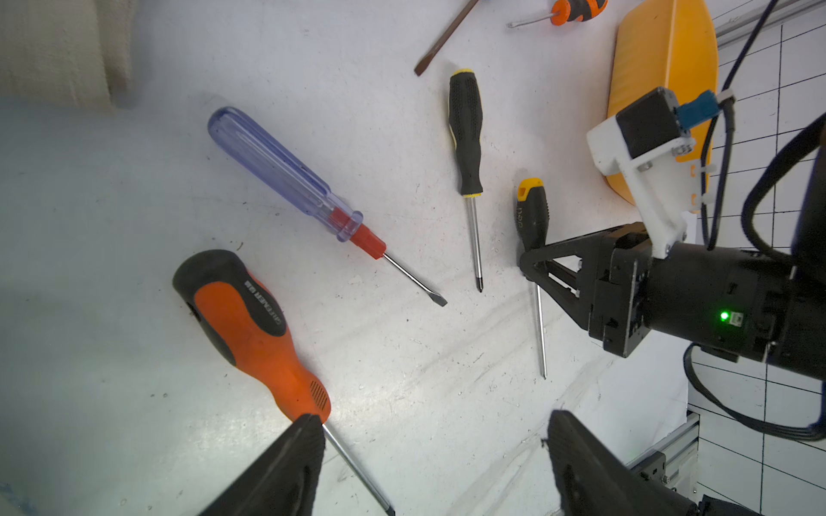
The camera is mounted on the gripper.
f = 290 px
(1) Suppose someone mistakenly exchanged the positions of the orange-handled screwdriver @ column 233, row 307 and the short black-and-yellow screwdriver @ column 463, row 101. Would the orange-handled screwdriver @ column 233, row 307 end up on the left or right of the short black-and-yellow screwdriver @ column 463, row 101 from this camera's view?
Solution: right
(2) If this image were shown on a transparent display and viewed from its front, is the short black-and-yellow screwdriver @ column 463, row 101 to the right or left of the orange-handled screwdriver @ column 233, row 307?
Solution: right
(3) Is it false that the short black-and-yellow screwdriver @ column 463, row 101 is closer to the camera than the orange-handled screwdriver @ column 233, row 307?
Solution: yes
